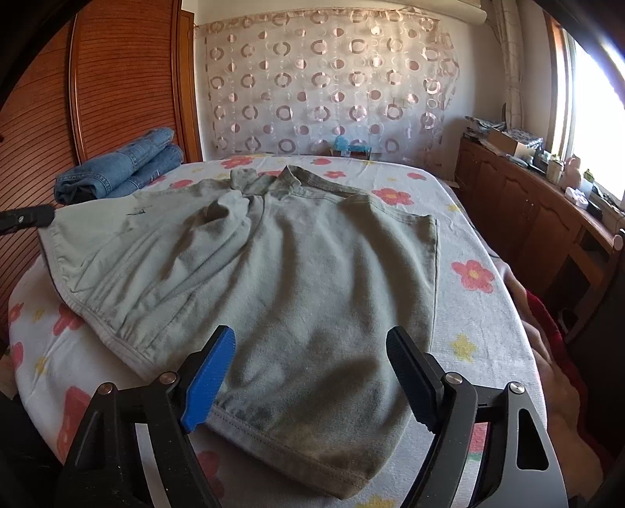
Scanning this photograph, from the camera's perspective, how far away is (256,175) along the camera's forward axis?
1.159 ft

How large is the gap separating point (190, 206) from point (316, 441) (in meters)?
0.308

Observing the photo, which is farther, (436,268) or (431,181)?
(431,181)

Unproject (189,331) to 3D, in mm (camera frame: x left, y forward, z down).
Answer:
(82, 149, 41)

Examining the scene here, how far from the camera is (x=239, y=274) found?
190 mm

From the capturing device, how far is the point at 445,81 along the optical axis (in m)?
1.329

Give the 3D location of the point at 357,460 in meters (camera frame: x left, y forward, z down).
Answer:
(-0.022, 0.091, 0.091)

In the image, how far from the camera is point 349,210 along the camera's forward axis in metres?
0.277

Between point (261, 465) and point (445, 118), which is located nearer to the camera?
point (261, 465)

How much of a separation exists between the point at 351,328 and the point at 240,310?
0.076 m

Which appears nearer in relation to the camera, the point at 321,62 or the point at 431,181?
the point at 431,181

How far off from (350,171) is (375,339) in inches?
13.23

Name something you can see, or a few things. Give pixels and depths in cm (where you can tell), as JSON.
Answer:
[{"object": "bed", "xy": [487, 312], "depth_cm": 16.8}, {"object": "pants", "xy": [293, 274], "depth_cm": 19.4}, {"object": "jeans", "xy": [120, 169], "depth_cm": 32.2}, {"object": "ribbed wooden panel", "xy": [117, 78]}]

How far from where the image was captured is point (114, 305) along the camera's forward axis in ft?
0.520

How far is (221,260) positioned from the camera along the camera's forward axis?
0.677 feet

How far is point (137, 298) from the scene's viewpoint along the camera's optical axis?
0.169m

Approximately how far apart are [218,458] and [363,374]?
9.3 cm

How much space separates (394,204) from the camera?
30.8cm
